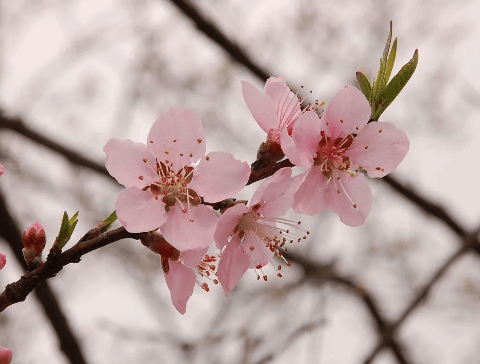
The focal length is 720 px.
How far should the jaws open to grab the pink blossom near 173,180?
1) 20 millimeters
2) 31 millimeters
2
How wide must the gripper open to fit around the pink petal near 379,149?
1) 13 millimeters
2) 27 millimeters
1
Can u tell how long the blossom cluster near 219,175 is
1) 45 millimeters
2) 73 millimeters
2
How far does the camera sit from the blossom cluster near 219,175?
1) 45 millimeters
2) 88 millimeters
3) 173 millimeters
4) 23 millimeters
3
